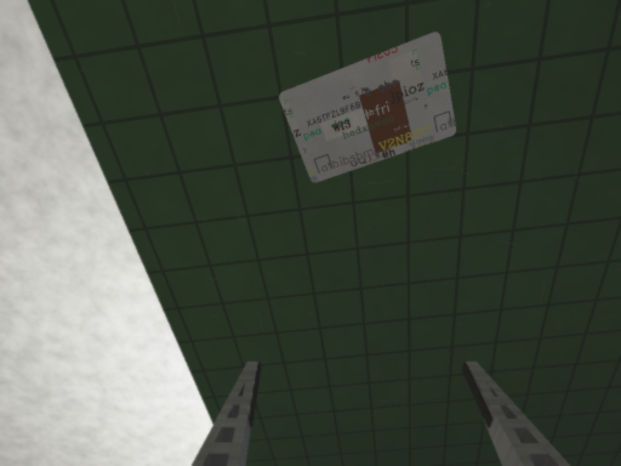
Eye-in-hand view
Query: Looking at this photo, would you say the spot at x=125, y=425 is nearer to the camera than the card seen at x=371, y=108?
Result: No.
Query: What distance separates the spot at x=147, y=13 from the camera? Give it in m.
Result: 0.174 m from the camera.
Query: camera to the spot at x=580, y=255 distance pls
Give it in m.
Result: Somewhere near 0.241 m.
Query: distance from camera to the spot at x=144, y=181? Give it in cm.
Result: Approximately 21.6 cm.
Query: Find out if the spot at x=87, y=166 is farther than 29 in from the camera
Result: Yes.
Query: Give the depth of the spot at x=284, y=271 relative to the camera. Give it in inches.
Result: Estimated at 9.7 in.
